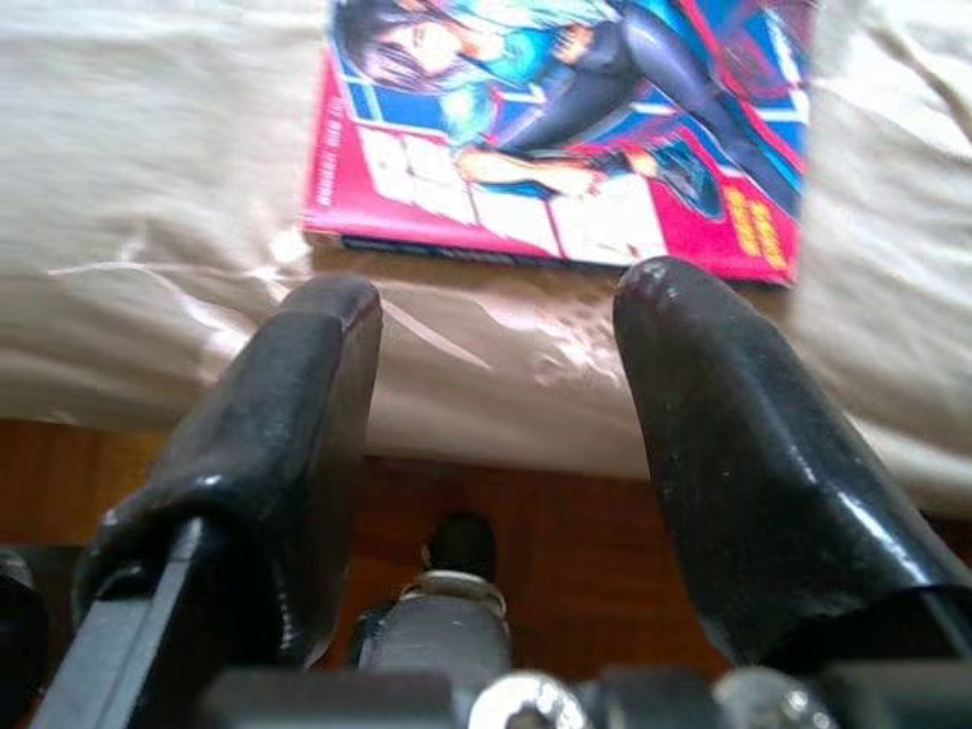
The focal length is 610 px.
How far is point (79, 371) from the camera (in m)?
0.29
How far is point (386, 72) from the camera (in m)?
0.27
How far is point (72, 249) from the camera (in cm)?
26.7
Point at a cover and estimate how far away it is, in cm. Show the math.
Position in the image: (593, 132)
Edge pixels: (321, 108), (802, 142)
Apparent size = sqrt((802 - 321)^2 + (142 - 108)^2) = 482 px
Actual size: about 21.0 cm
Depth = focal length * actual size / apparent size = 610 * 21.0 / 482 = 26.6 cm
